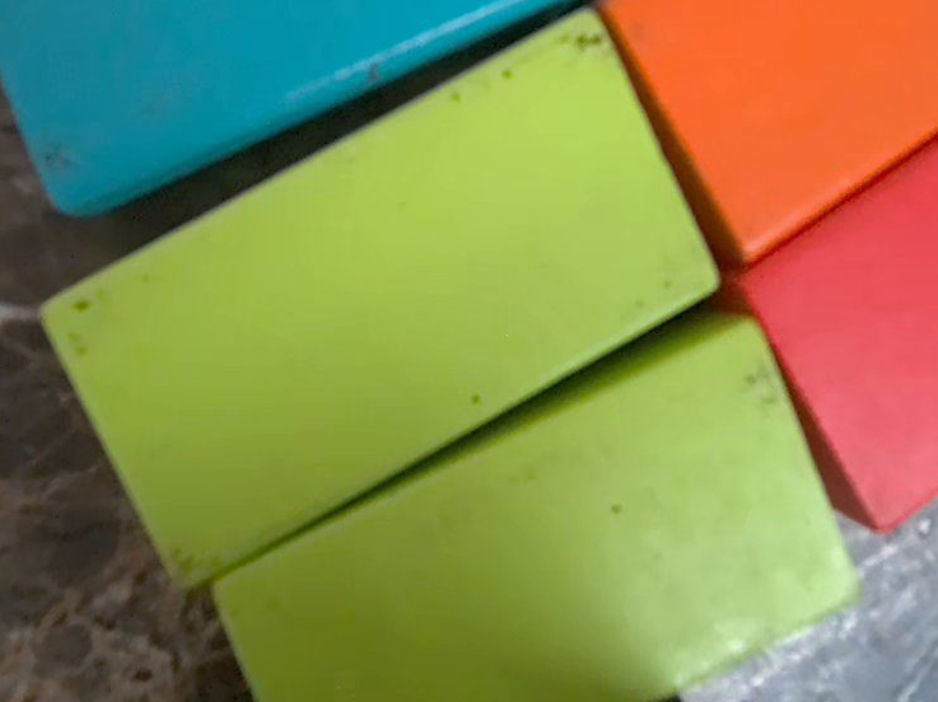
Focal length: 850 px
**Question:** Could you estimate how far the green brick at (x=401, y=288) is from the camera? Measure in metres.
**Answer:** approximately 0.083m

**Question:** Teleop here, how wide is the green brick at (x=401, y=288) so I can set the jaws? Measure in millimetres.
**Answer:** approximately 29mm

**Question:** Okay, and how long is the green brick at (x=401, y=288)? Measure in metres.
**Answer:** approximately 0.060m

